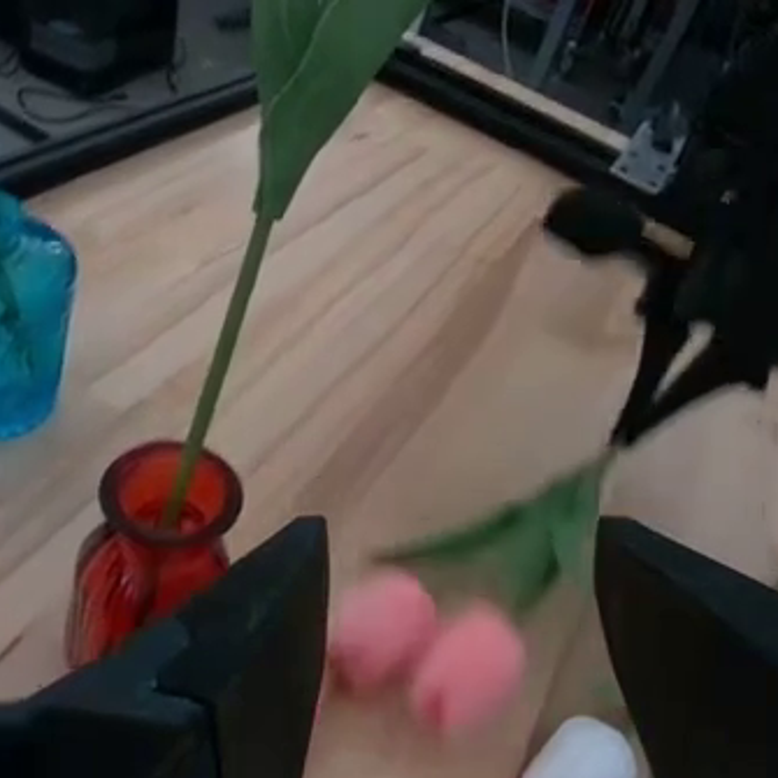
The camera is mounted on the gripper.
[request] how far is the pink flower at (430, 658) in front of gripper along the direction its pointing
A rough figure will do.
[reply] 6 inches more.
